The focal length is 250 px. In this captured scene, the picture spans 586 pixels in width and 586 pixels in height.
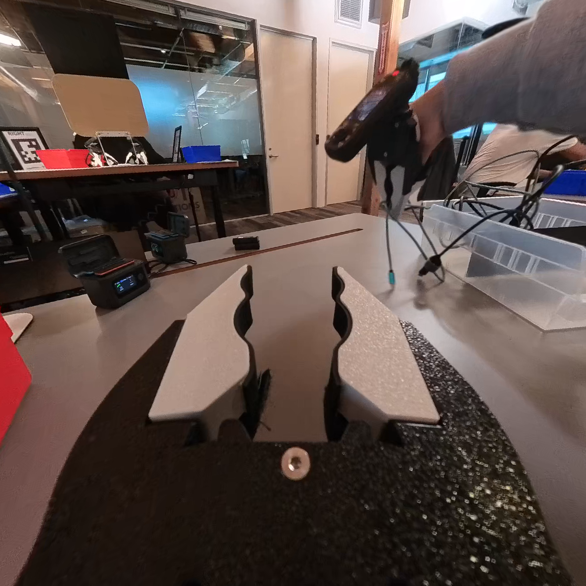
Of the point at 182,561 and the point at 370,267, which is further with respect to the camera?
the point at 370,267

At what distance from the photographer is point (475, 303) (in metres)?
0.34

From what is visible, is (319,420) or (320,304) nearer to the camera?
(319,420)

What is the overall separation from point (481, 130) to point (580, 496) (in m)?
3.96

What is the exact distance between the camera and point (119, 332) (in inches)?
12.15

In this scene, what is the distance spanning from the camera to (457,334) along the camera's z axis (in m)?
0.28

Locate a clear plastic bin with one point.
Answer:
(507, 269)

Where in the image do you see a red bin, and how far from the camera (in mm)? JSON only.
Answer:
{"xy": [9, 374], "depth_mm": 210}

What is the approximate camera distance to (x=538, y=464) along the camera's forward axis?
16.5 cm

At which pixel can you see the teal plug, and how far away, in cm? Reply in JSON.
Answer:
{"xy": [391, 276], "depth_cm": 40.7}

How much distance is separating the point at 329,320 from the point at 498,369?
0.17m

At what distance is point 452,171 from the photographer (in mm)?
1775

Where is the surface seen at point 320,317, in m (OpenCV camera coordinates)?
(0.036, 0.033, 0.322)

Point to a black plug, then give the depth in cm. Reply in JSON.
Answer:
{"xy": [428, 266], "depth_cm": 39.3}

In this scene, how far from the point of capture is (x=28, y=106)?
8.284ft

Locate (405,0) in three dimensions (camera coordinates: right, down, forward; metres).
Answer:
(1.699, -4.411, 3.703)

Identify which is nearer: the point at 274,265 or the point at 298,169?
the point at 274,265

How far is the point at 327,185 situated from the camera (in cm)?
470.7

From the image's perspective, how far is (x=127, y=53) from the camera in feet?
8.91

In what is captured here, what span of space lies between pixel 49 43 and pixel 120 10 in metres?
2.63

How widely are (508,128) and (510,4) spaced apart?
4.16 m
